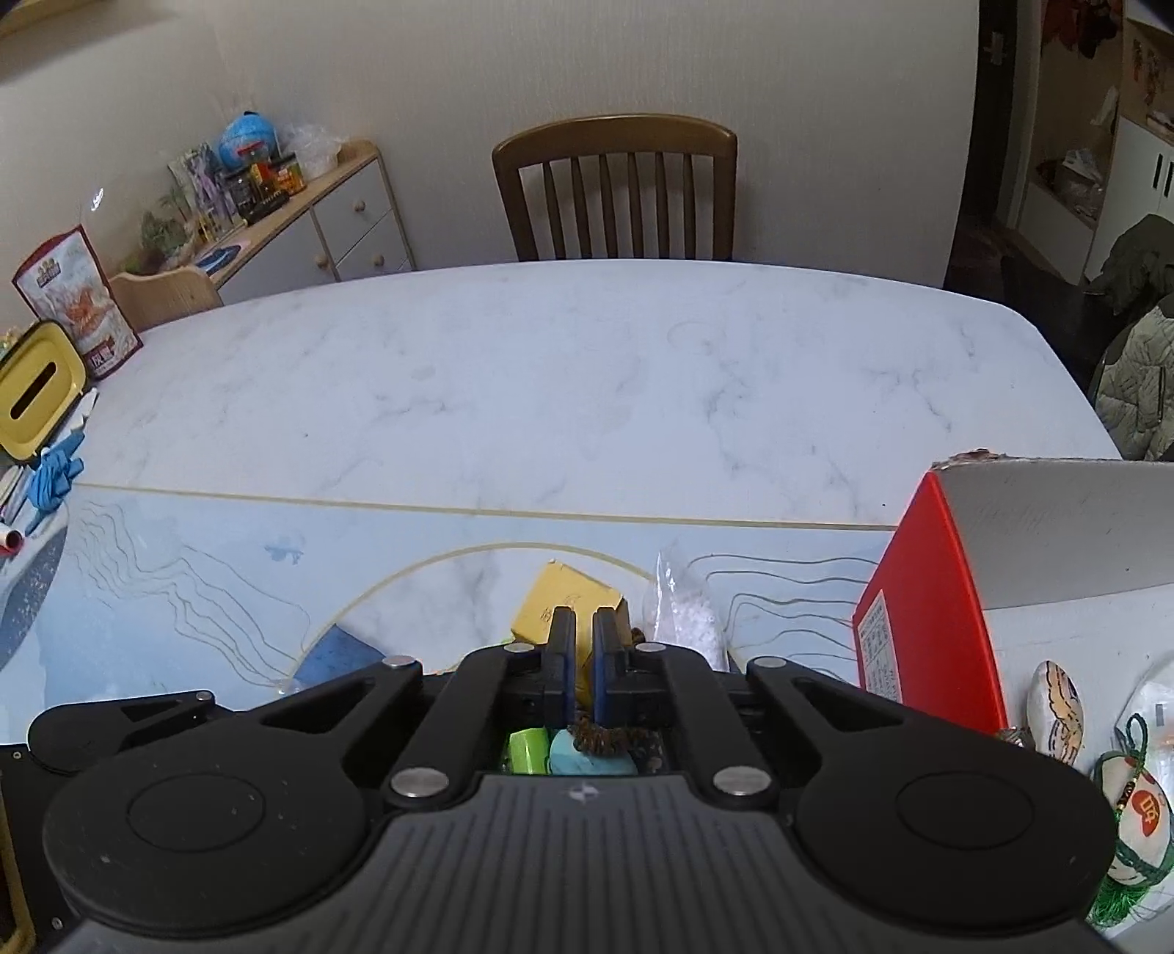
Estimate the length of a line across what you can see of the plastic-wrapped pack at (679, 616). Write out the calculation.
Actual size ≈ 2.9 cm
Edges: (651, 628), (712, 604)
Size in the image = sqrt((712 - 651)^2 + (628 - 604)^2) = 66 px
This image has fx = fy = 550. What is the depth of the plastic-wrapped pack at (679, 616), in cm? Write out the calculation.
Depth = focal length * actual size / size in the image = 550 * 2.9 / 66 = 24.2 cm
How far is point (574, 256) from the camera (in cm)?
107.4
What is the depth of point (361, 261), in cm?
100.0
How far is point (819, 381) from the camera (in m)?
0.352
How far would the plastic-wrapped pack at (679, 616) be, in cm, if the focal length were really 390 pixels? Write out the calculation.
Depth = focal length * actual size / size in the image = 390 * 2.9 / 66 = 17.1 cm
